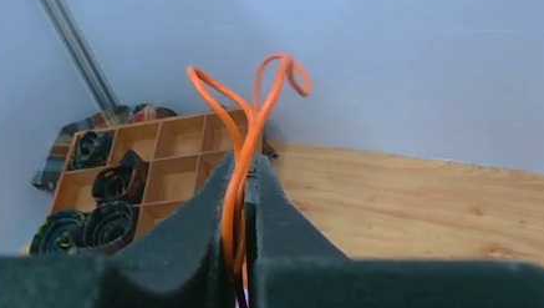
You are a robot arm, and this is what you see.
Is pixel (438,64) nearer to the camera than pixel (389,168), or the other way round?
(1) pixel (389,168)
(2) pixel (438,64)
(2)
Now find how far pixel (51,41) is from pixel (389,168).
(1) 43.4 centimetres
(2) 65.3 centimetres
(3) 28.9 centimetres
(4) 19.2 centimetres
(2)
Ranking pixel (51,41) and pixel (360,55) by distance from the camera, which comes out farther?
(1) pixel (360,55)
(2) pixel (51,41)
(2)
Let me know the depth of pixel (498,122).
(1) 73.6 centimetres
(2) 343.0 centimetres
(3) 158.9 centimetres
(4) 740.3 centimetres
(1)
Distance, pixel (498,122) to pixel (360,55)?
(1) 21.1 centimetres
(2) 36.7 centimetres
(3) 12.1 centimetres
(4) 63.9 centimetres
(1)
What depth does the camera see pixel (36,157) at?
(1) 69.7 centimetres
(2) 99.2 centimetres
(2)
How much distance separates the camera from pixel (40,210)?
(1) 66.8 centimetres
(2) 101.7 centimetres
(3) 43.9 centimetres
(2)
